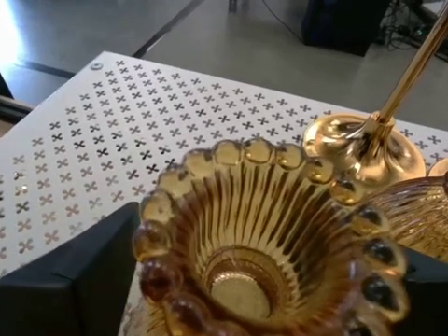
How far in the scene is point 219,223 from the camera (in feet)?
0.293

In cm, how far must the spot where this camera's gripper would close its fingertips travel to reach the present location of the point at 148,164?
7.4

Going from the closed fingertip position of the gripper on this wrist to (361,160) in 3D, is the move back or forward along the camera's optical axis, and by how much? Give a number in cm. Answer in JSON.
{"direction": "forward", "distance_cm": 5.8}

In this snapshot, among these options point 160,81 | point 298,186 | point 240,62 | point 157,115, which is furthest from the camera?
point 240,62

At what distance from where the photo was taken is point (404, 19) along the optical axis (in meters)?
2.620

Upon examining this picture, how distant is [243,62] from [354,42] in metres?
0.821

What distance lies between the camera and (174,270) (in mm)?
63

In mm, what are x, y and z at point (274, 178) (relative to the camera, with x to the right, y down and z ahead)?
(14, 3, 87)

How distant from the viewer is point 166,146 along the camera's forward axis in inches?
7.03

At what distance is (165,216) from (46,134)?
14.2 centimetres

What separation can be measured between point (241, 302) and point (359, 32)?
2.492 m

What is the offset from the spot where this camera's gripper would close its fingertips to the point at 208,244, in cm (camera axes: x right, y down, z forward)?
(-0.4, 0.4, -2.1)

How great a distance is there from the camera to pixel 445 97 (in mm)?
2052

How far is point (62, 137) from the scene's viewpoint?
174mm

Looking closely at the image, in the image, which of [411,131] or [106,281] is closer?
[106,281]

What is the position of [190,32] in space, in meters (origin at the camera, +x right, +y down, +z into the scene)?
(-0.263, -1.064, 2.357)

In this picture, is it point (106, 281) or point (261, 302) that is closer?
point (106, 281)

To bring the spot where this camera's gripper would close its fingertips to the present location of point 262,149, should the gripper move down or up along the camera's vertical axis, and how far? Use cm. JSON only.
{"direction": "up", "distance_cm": 2.4}

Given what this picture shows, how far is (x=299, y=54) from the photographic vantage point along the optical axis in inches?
88.61

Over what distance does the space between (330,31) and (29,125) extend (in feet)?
7.982

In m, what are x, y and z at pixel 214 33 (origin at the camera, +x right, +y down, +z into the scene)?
(-0.081, -1.043, 2.360)

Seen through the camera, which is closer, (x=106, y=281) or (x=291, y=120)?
(x=106, y=281)

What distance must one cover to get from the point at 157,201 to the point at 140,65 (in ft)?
0.614

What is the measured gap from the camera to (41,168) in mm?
157

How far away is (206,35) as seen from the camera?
7.678 ft

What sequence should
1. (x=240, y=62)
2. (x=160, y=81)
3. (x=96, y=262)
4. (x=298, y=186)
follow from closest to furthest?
(x=96, y=262) → (x=298, y=186) → (x=160, y=81) → (x=240, y=62)

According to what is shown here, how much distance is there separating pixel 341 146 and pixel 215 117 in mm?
78
